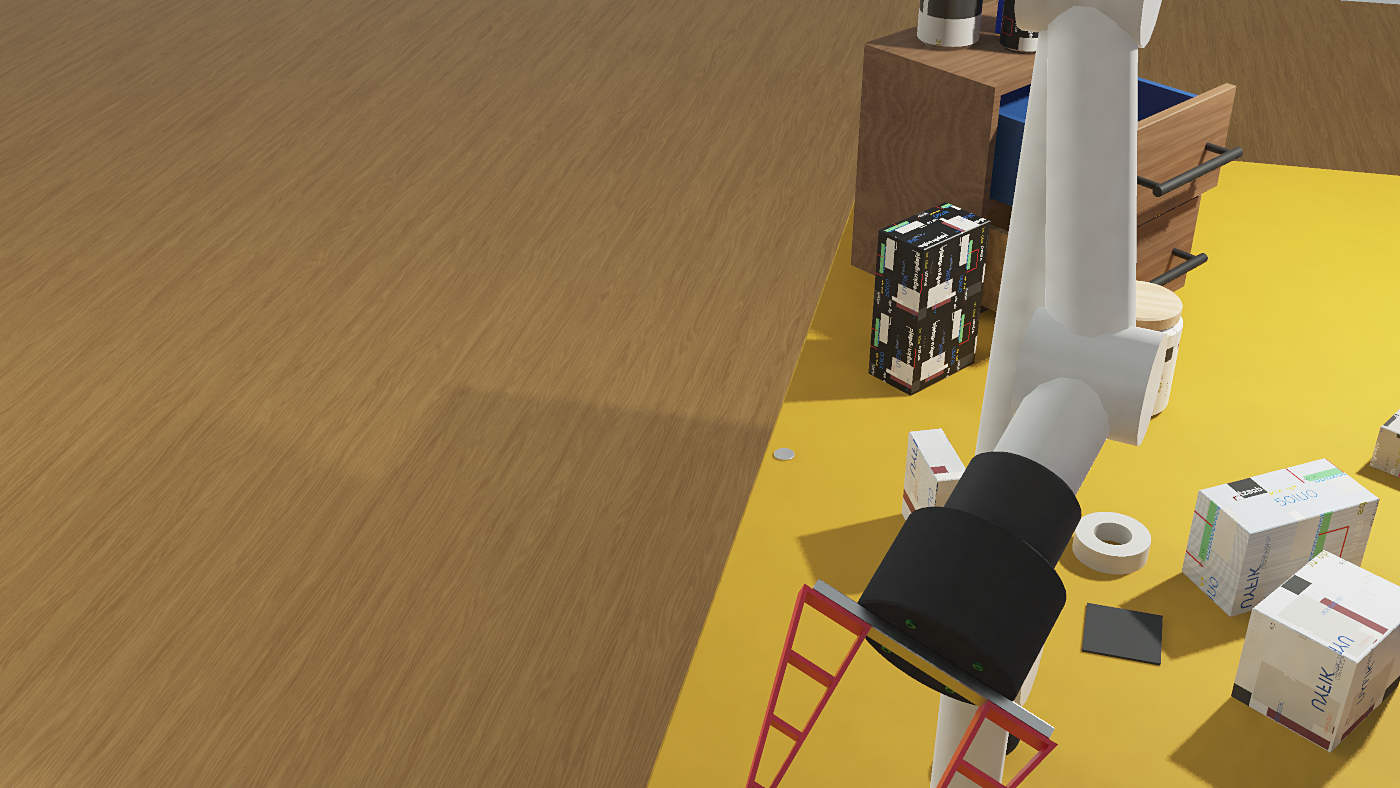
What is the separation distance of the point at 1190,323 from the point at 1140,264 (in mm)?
99

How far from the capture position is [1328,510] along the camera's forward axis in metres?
1.231

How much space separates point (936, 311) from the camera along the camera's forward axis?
1.506 meters

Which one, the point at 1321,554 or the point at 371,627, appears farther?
the point at 371,627

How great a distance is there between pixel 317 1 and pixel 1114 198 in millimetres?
5060

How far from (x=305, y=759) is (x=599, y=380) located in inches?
45.42

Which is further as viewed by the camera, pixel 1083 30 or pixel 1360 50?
pixel 1360 50

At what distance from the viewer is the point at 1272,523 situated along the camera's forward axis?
3.988 ft

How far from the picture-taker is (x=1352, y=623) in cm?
111.0

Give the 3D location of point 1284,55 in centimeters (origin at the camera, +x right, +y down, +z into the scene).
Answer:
(187.2, -108.4, 495.9)

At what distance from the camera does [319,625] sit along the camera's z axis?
255.6cm

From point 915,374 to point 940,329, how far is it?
0.166 ft

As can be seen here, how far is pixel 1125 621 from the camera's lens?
124.0 centimetres

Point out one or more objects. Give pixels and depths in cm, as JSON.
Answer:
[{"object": "tile", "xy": [1123, 634], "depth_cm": 122.7}]

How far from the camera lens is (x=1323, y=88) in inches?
185.31

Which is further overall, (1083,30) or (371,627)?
(371,627)

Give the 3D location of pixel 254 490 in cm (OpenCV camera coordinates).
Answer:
(-83.0, 18.0, 288.4)

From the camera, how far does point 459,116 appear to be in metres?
4.481
